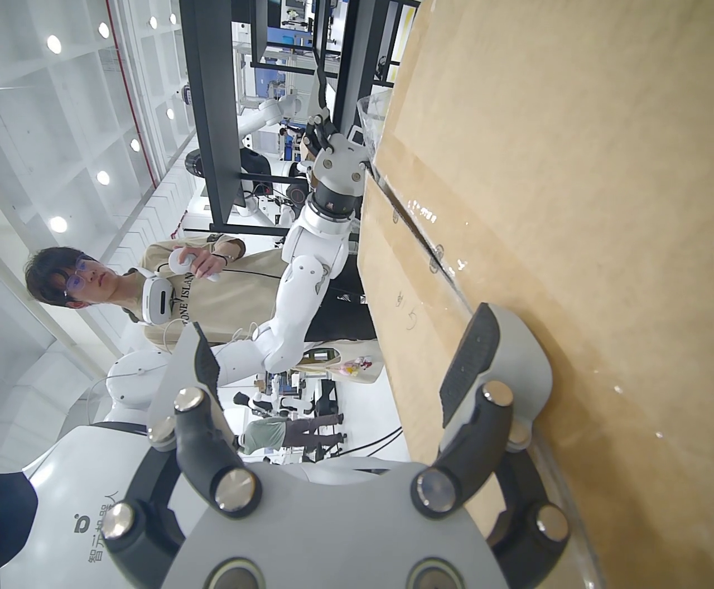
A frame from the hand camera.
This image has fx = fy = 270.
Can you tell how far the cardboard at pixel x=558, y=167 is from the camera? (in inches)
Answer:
Close to 3.3 inches.
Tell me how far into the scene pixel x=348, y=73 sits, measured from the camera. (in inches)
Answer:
I'd estimate 28.2 inches.
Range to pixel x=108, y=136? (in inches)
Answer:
It's roughly 136.1 inches from the lens.
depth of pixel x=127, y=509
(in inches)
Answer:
Close to 2.2 inches.
